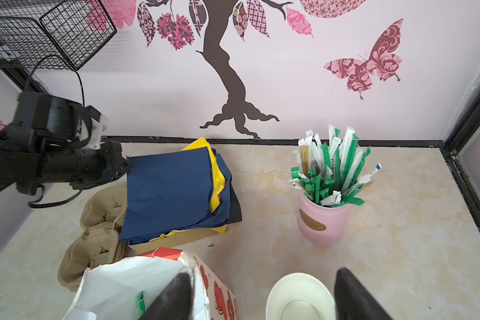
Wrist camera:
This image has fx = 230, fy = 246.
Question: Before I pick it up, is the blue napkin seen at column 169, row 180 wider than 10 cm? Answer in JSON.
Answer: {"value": true}

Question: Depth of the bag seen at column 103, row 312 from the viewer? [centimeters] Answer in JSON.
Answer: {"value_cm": 26.9}

